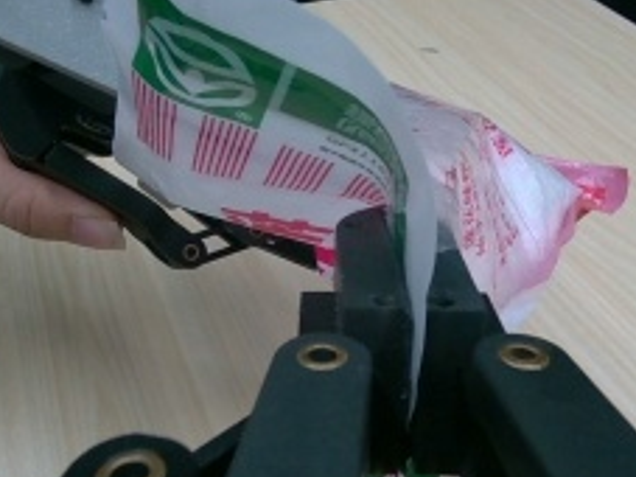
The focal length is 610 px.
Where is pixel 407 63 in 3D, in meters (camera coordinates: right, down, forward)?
(0.072, -0.140, 0.481)

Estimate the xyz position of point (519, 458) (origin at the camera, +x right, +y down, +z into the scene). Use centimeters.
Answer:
(2.0, 2.2, 6.0)

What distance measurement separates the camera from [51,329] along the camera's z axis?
29.4cm

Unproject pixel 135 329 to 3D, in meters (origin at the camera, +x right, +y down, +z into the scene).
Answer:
(-0.088, 0.044, 0.297)

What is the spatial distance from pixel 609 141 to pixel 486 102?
0.09m

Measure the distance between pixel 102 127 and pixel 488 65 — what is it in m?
0.39

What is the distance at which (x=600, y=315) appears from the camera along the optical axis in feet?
1.05

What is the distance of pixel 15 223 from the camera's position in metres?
0.19

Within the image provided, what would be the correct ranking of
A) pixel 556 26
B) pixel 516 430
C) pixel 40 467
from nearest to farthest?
1. pixel 516 430
2. pixel 40 467
3. pixel 556 26

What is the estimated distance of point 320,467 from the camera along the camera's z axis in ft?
0.18

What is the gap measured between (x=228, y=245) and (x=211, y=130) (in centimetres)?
11.0

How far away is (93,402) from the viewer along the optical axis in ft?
0.89

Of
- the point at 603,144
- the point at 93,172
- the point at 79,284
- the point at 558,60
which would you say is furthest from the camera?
the point at 558,60

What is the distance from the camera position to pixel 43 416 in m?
0.27

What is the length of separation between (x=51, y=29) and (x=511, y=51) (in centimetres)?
45.5

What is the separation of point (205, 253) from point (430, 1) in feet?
1.48

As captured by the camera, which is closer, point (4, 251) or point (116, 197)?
point (116, 197)

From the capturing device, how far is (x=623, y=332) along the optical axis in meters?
0.31

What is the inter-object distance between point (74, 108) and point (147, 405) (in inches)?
5.89

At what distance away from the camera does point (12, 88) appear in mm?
162

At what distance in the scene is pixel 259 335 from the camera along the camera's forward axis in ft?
0.98

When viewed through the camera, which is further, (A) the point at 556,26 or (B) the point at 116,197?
(A) the point at 556,26
